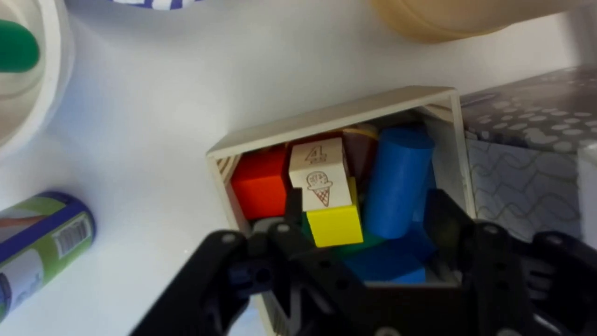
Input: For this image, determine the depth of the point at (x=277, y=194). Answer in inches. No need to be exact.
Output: 7 in
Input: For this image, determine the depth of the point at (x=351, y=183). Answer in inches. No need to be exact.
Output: 8 in
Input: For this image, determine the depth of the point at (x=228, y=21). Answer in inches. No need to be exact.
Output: 8 in
